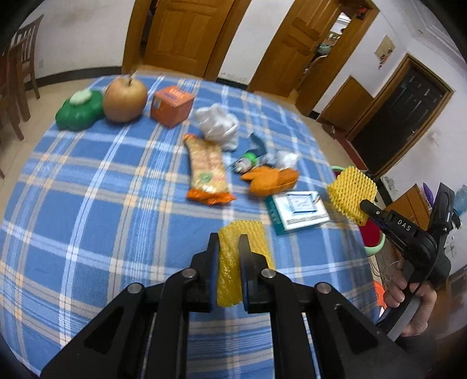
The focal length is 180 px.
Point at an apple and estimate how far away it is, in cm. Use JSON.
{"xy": [125, 98], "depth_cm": 17.8}
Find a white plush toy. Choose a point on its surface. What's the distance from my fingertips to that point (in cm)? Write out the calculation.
Where the fingertips would meet: at (230, 239), depth ≈ 13.1 cm
White plush toy: at (217, 124), depth ≈ 19.7 cm
Forward = object depth − fingertip depth = 19.7 − 13.1 = 6.6 cm
Right of the fingertips ≈ -1.5 cm
Down from the fingertips ≈ -11.4 cm
Total distance = √(forward² + right² + down²) = √(6.6² + (-1.5)² + (-11.4)²) = 13.3 cm
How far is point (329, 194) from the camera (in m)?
0.250
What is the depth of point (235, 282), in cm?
9.9
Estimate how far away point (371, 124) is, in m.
2.080
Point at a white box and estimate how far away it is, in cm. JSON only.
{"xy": [298, 211], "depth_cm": 20.9}
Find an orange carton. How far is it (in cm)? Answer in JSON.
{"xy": [172, 106], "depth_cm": 21.0}
